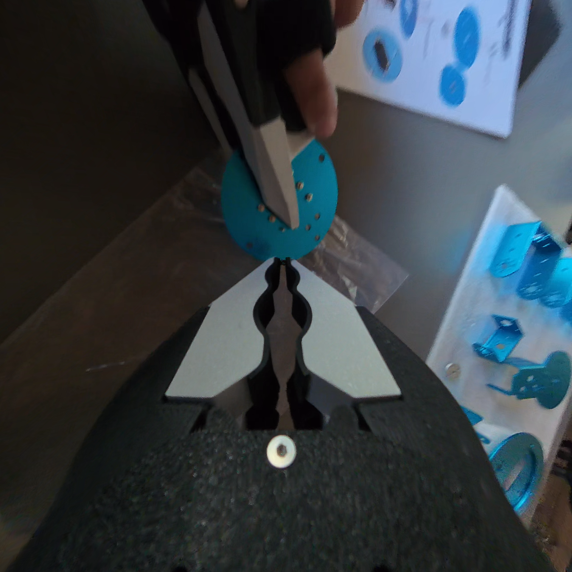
Input: I'd like the distance from the camera to the white foam tray seen at (464,309). In m, please. Answer in JSON.
Output: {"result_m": 0.257}
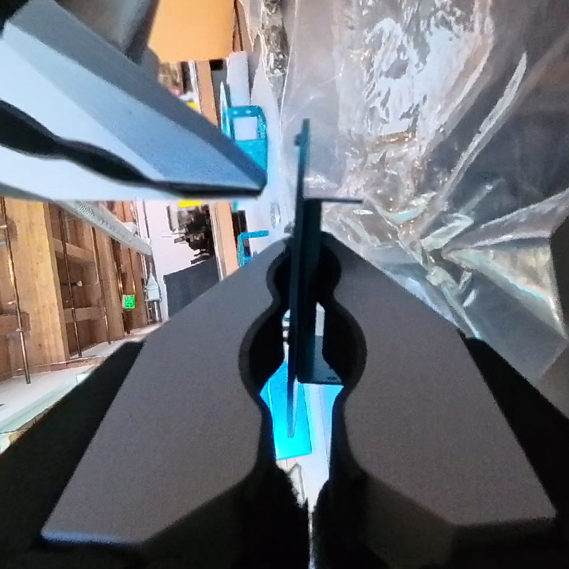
Input: I'd like the distance from the camera to pixel (49,439). In m, please. Answer in JSON.
Output: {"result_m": 0.078}
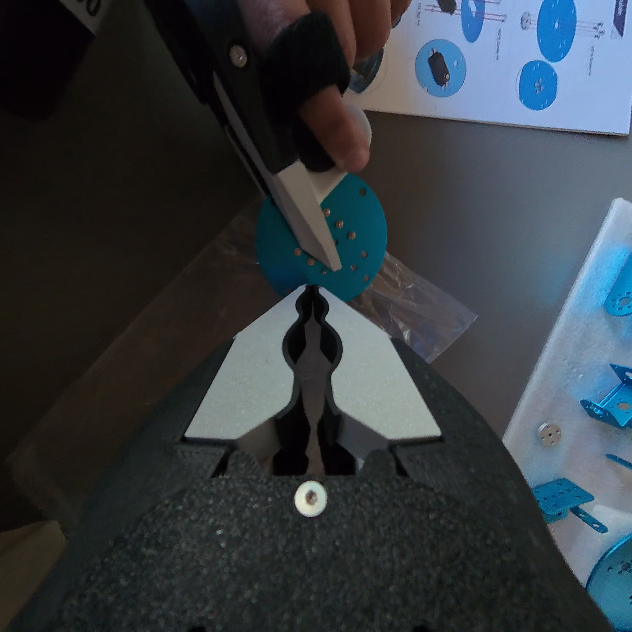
Input: I'd like the distance from the camera to the printed sheet seen at (513,61). In m, please. Answer in JSON.
Output: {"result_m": 0.202}
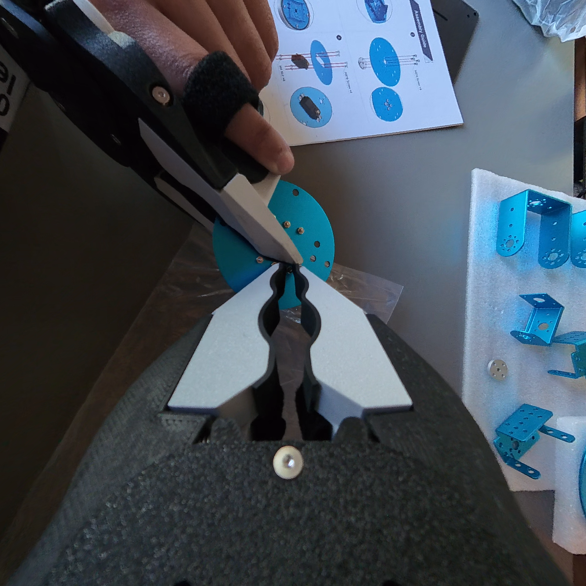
Input: I'd like the distance from the camera to the grey table seen at (412,196). In m, please. Answer in JSON.
Output: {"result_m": 0.242}
